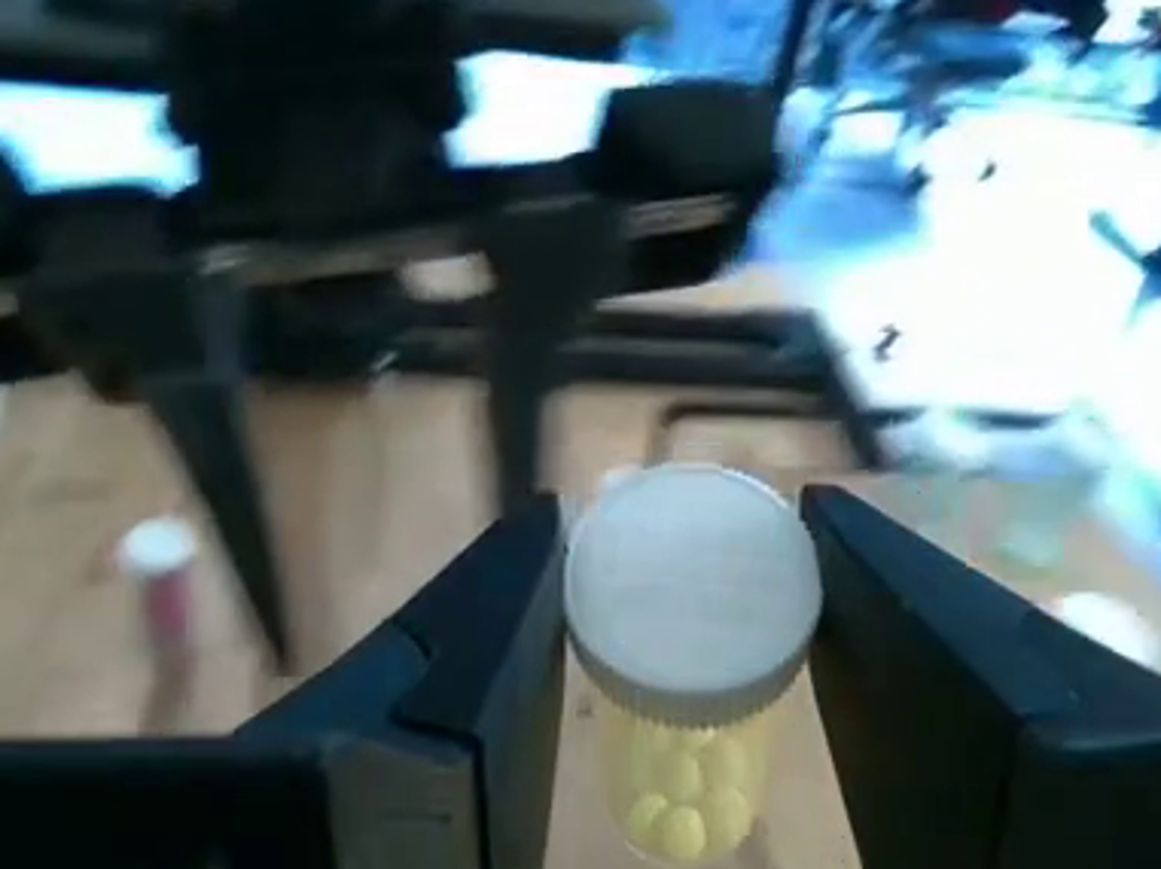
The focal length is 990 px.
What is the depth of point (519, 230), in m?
0.214
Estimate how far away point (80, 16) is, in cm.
89.7
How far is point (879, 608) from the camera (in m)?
0.080
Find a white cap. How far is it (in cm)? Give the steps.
Position in the image: (693, 568)
Opposite edges: (691, 468), (691, 724)
Span in the image = 724 - 468 = 256 px
Actual span ~ 2.4 cm
Distance from the camera = focal length * actual span / span in the image = 990 * 2.4 / 256 = 9.3 cm
